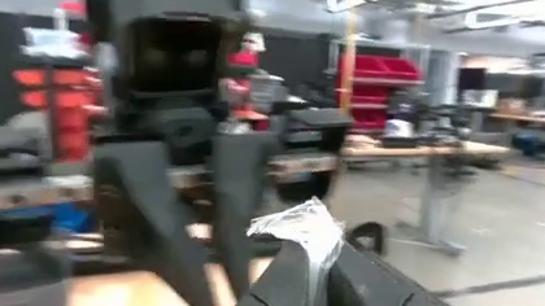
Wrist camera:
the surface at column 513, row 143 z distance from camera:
18.9 ft.
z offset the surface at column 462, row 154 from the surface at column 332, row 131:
8.1 ft.
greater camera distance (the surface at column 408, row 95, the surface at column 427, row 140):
The surface at column 408, row 95.
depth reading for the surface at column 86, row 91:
7.8 ft.
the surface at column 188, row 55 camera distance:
0.6 ft.
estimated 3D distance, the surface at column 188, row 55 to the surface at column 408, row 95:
16.5 ft.
